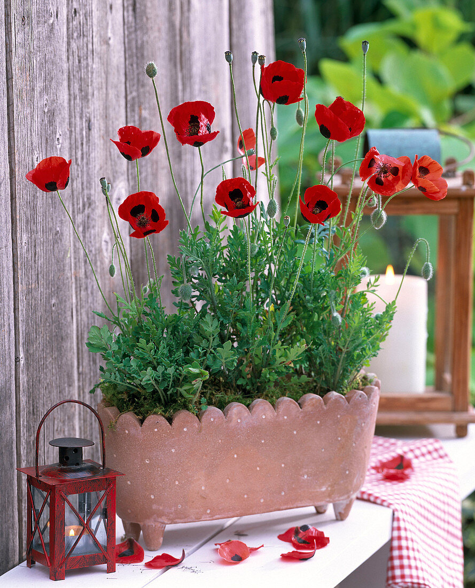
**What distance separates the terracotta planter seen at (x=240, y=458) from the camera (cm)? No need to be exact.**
130 cm.

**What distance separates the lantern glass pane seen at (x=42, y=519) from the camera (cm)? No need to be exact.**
132 cm.

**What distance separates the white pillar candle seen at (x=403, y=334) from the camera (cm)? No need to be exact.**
168 cm.

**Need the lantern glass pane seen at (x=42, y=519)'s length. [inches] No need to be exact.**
3 in.

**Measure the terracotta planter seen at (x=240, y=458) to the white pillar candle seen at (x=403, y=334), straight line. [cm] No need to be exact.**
49 cm.

